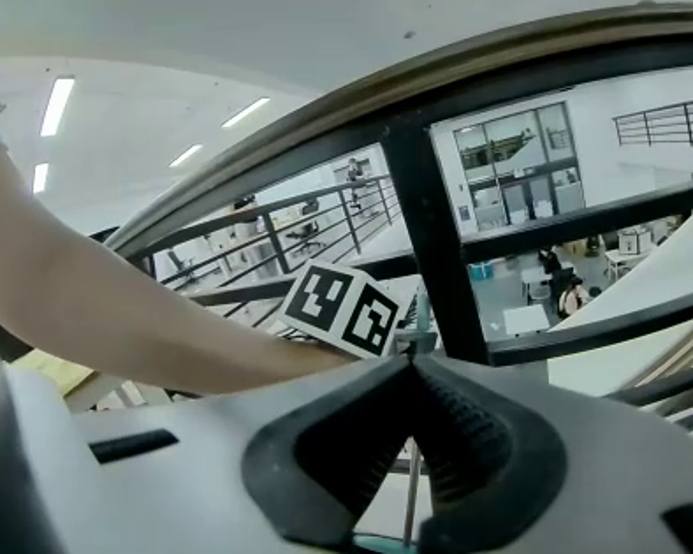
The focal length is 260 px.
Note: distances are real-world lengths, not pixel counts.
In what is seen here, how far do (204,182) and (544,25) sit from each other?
1.755ft

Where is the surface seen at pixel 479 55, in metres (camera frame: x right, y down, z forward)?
(0.127, -0.227, 0.191)

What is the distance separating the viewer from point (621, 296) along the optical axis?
1.322 metres

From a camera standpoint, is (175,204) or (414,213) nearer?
(414,213)

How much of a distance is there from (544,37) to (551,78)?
0.045 metres

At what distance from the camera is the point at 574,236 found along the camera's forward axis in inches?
9.54

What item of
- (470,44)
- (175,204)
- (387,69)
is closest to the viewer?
(470,44)

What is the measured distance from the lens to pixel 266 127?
0.341 metres

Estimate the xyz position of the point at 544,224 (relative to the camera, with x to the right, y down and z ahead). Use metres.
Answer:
(0.235, -0.057, 0.257)

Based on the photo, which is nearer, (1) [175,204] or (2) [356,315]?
(2) [356,315]

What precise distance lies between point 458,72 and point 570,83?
12.7 cm

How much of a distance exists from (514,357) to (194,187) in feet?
1.973

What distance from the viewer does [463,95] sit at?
0.222 metres

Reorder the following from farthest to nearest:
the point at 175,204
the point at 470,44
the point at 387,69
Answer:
the point at 175,204
the point at 387,69
the point at 470,44

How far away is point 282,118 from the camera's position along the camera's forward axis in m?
0.325

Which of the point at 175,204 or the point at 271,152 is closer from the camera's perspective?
the point at 271,152

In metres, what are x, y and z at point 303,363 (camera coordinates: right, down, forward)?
(-0.043, 0.083, 0.263)

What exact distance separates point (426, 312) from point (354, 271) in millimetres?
182

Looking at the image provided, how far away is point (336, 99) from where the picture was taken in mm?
280

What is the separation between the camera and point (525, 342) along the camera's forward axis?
0.341 meters

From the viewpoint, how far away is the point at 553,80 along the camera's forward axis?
0.173 m

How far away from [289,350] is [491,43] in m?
0.380

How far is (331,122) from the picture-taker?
29.4 cm
